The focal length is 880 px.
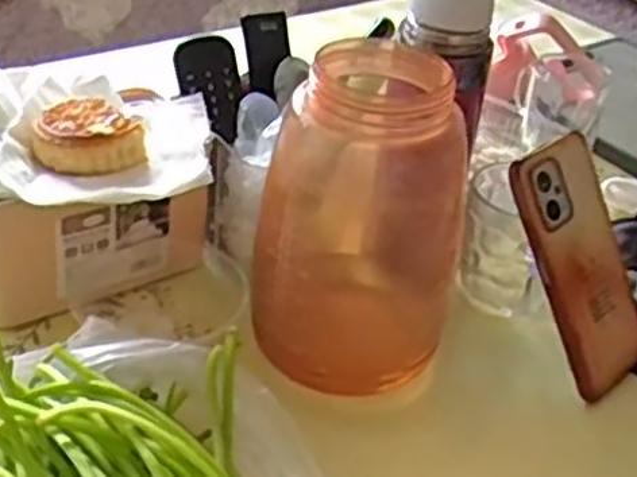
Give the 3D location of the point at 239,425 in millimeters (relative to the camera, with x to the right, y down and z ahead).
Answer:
(-43, 102, 477)

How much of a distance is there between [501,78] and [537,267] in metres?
0.396

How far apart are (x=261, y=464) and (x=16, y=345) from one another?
188 mm

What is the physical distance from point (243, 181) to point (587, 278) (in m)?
0.230

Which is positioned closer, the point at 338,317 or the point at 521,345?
the point at 338,317

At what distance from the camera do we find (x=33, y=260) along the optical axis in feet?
1.774

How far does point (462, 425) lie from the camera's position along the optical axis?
0.566 metres

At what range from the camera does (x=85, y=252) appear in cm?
56.4

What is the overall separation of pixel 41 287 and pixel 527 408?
12.53 inches

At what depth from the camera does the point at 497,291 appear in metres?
0.601

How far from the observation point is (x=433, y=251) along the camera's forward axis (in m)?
0.491

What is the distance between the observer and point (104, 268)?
596 millimetres

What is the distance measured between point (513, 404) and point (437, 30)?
0.243 meters

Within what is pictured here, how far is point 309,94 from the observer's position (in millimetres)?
471

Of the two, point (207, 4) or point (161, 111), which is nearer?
point (161, 111)

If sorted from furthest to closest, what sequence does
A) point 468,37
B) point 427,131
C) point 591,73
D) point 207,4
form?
point 207,4 > point 591,73 > point 468,37 > point 427,131

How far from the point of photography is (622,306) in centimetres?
57.0

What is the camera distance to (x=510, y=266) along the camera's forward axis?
1.928ft

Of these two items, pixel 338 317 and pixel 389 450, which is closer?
pixel 338 317

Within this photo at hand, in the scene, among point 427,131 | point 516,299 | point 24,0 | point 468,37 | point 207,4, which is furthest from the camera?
point 207,4

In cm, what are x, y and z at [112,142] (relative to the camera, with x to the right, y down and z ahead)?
(-12.5, -5.9, 53.5)

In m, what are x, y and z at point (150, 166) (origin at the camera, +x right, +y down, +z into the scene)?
(-0.104, -0.045, 0.544)

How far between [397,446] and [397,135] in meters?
0.219
